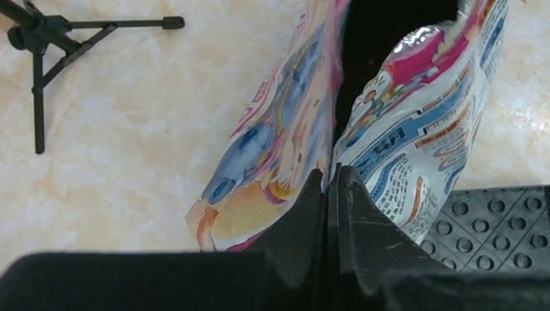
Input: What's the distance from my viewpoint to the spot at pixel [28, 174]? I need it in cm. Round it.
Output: 49 cm
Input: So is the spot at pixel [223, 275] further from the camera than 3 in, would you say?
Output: no
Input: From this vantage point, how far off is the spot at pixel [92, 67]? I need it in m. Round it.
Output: 0.50 m
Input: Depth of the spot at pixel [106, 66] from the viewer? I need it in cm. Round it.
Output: 50 cm
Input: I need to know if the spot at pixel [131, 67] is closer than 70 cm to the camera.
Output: yes
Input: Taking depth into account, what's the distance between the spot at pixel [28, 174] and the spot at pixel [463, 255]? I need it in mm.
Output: 420 mm
